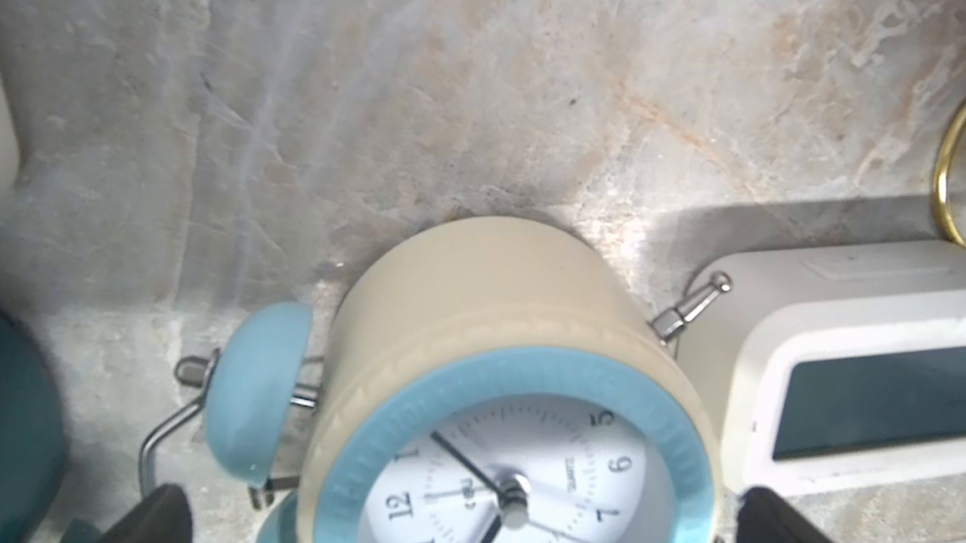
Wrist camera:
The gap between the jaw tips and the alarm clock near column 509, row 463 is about 0.016 m.
